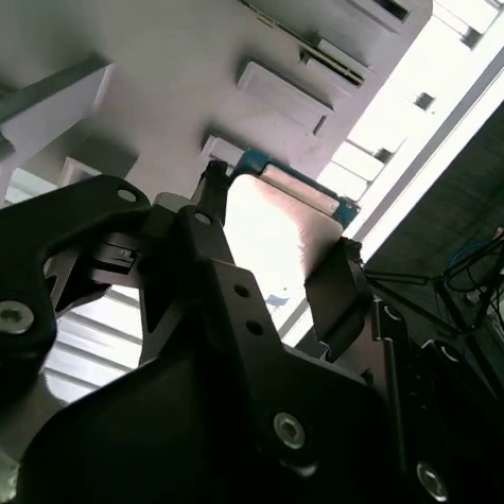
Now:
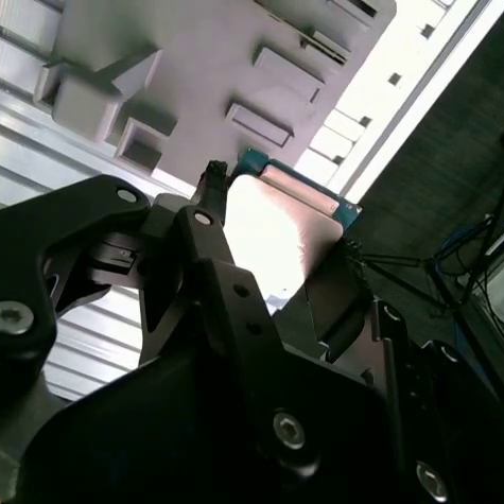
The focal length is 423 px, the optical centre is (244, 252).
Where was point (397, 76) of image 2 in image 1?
[428, 98]
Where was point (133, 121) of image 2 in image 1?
[73, 162]
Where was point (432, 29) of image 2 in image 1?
[479, 35]
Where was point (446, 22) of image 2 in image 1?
[498, 27]
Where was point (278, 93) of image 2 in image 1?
[271, 121]
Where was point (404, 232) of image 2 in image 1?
[411, 247]
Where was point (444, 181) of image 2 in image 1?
[453, 194]
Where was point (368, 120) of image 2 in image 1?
[388, 154]
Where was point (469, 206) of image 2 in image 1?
[480, 219]
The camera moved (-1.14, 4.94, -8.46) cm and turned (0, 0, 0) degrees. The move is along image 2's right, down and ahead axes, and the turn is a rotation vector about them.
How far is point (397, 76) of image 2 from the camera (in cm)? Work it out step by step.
Same point in image 1: (428, 98)
Lens distortion: small
With the camera's turn undone = (428, 98) rotated by (0, 0, 0) degrees = (428, 98)
Parallax in x = 428 - 397 = 31 px
Pixels from centre = 428 - 244 = 184 px
Depth = (focal length * move right - pixels from centre * move ahead) / parallax = (423 * (-1.14) - 184 * (-8.46)) / 31 = (-482.22 - (-1556.64)) / 31 = 1074.42 / 31 = 34.7 cm
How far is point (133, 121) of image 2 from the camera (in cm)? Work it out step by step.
Same point in image 1: (73, 162)
Lens distortion: small
With the camera's turn undone = (73, 162) rotated by (0, 0, 0) degrees = (73, 162)
Parallax in x = 73 - 133 = -60 px
Pixels from centre = 73 - 244 = -171 px
Depth = (focal length * move right - pixels from centre * move ahead) / parallax = (423 * (-1.14) - (-171) * (-8.46)) / (-60) = (-482.22 - 1446.66) / (-60) = -1928.88 / (-60) = 32.1 cm
